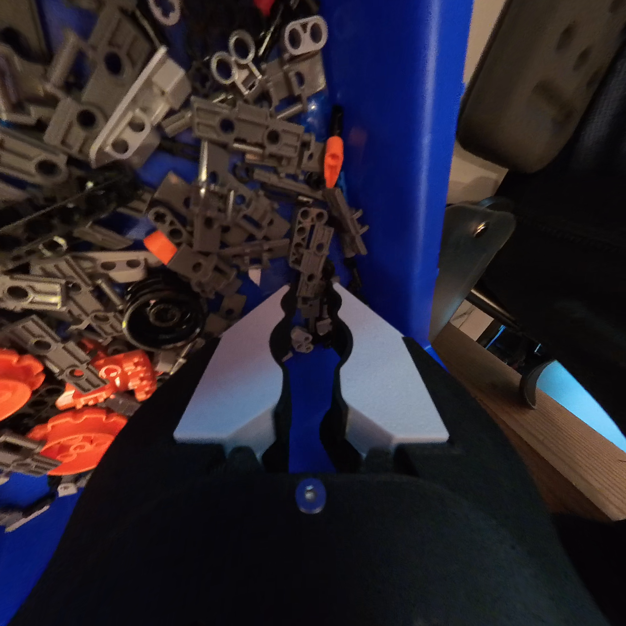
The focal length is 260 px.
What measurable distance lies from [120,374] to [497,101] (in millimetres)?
225

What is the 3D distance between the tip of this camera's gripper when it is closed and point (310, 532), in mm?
119

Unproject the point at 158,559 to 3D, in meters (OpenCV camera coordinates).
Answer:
(-0.025, 0.039, 0.042)

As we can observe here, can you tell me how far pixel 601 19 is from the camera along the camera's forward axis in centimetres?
12.7

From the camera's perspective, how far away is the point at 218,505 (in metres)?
0.048

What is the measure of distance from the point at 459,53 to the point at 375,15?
0.026 m

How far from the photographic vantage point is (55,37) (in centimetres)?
6.5

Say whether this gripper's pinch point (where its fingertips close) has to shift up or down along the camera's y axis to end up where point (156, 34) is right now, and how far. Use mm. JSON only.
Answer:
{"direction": "up", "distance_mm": 61}

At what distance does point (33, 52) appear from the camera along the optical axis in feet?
0.210

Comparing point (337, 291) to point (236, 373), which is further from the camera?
point (337, 291)

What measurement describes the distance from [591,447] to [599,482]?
0.184 feet

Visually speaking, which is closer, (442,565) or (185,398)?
(442,565)

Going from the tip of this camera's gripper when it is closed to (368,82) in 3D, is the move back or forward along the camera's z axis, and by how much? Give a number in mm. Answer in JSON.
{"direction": "back", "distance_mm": 64}

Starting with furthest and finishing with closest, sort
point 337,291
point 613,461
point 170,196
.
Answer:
point 613,461 → point 337,291 → point 170,196

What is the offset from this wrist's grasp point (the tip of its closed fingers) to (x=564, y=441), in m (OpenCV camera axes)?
(0.318, 0.179, 0.180)

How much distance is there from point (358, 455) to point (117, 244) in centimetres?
13.8

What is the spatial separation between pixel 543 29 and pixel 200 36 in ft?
0.496

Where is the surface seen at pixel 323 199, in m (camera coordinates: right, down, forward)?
(0.005, -0.055, 0.126)

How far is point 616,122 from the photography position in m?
0.151

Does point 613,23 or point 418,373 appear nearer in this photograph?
point 418,373

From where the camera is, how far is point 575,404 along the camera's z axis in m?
1.200

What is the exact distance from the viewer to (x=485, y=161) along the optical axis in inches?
6.89

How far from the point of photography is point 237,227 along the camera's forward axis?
113 millimetres

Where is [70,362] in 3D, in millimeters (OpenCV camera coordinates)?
(-95, 19, 103)

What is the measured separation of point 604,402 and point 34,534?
380 mm

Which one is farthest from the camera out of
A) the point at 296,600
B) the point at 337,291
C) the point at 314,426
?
the point at 314,426

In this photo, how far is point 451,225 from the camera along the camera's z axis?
16.6 cm
